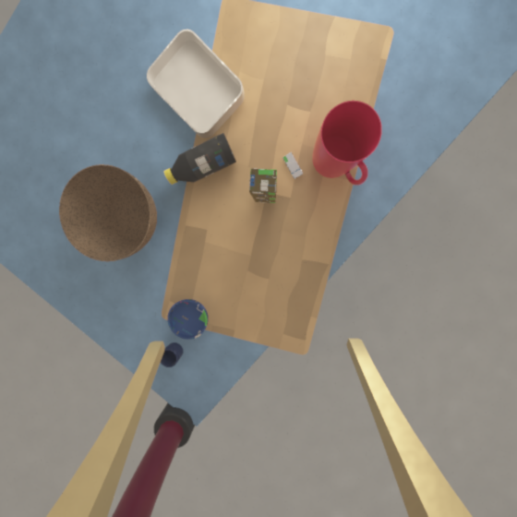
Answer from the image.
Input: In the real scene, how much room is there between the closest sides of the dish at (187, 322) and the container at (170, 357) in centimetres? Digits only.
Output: 2.4
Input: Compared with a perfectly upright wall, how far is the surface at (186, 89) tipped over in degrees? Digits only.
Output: 90
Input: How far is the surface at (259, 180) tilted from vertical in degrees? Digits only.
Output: 90
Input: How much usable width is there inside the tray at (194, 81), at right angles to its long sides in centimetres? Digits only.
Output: 12.5
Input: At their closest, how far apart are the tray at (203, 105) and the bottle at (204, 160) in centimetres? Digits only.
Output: 2.0
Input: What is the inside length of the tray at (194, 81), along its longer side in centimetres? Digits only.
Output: 16.6
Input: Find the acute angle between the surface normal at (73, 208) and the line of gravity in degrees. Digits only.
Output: 76
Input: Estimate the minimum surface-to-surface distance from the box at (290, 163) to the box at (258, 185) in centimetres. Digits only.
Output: 3.7
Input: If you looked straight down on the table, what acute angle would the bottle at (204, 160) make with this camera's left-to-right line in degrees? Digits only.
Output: 23
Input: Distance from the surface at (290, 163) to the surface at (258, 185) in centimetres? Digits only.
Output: 14.5
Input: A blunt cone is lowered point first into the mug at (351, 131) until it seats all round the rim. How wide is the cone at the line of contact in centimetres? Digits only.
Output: 9.0
